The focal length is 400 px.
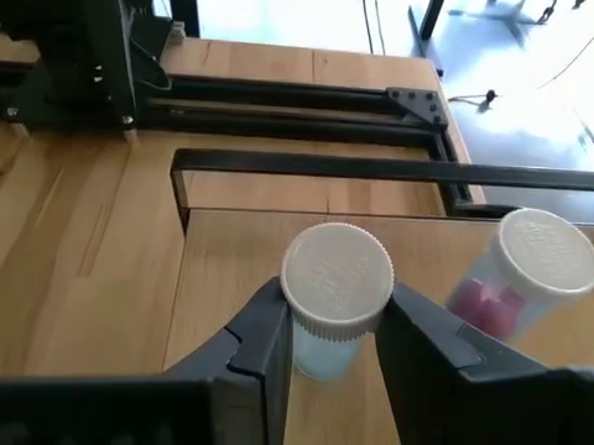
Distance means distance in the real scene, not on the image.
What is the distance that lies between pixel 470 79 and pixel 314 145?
2.022m

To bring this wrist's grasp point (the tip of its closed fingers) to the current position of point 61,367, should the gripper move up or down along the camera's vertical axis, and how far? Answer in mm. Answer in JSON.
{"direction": "down", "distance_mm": 78}

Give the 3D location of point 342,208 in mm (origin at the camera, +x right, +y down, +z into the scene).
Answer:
(42, -13, 369)

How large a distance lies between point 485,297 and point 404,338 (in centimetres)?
4.2

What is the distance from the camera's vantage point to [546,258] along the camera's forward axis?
99mm

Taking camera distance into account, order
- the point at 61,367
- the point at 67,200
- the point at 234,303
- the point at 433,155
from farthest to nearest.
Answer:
the point at 433,155
the point at 67,200
the point at 61,367
the point at 234,303

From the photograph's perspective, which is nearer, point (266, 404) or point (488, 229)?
point (266, 404)

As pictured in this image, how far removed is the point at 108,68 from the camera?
16.1 cm

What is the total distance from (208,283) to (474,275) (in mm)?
94

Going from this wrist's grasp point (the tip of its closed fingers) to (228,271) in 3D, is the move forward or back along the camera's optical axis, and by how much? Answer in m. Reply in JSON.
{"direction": "forward", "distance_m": 0.047}

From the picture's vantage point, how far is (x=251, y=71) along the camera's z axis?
0.487 metres

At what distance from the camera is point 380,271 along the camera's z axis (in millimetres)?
92

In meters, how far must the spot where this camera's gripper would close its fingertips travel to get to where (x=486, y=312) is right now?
0.042

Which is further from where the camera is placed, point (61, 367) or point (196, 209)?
point (61, 367)

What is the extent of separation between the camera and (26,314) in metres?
0.283

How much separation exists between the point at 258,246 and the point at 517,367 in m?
0.117

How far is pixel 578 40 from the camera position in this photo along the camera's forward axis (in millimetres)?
2489

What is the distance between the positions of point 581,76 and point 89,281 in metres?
2.756

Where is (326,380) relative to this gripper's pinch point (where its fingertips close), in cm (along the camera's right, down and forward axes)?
(-0.1, 3.3, 2.1)

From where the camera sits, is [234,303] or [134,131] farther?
[134,131]

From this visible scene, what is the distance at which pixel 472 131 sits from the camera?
6.025 feet

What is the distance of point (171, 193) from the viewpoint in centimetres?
36.2

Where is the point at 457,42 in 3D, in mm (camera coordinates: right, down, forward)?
(937, -1054, 2325)

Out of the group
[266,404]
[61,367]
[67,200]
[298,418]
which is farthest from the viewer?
[67,200]

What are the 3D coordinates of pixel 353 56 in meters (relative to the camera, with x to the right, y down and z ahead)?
(0.075, -0.221, 0.530)

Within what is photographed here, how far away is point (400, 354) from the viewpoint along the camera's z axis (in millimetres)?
80

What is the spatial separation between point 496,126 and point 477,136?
0.148m
